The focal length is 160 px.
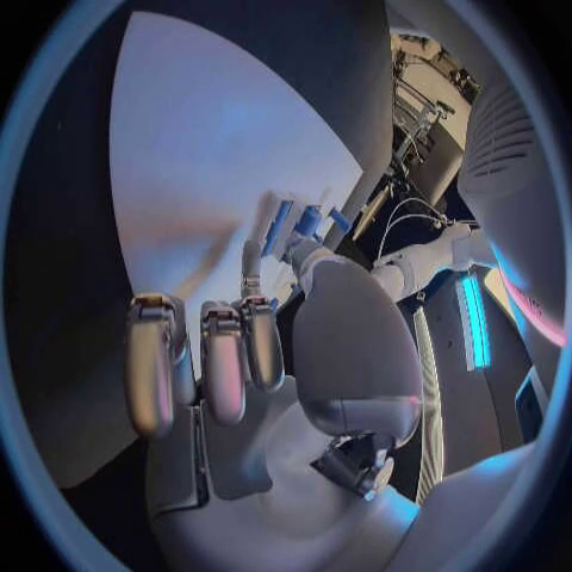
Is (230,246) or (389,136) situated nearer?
(230,246)

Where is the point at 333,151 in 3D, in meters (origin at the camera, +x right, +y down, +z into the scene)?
(0.058, -0.121, 0.152)

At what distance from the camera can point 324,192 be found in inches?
8.07

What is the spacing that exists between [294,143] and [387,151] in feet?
1.576

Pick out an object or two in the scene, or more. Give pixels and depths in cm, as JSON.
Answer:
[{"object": "blue blocks", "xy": [283, 228], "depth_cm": 15.4}]

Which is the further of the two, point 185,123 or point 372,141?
point 372,141

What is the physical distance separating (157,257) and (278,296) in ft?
1.028

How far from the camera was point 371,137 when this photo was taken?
20.9cm

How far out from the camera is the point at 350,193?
316 millimetres

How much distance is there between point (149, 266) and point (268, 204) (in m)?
0.100

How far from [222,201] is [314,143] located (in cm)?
9.4

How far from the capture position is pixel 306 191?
0.167 meters

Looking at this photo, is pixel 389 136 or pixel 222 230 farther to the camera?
pixel 389 136

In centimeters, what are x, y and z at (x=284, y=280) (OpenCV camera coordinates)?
(0.6, -0.9, 32.6)

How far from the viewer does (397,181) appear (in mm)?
674

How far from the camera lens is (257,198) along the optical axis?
0.389 feet

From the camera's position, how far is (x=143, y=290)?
8.1 centimetres

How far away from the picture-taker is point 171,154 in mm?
53
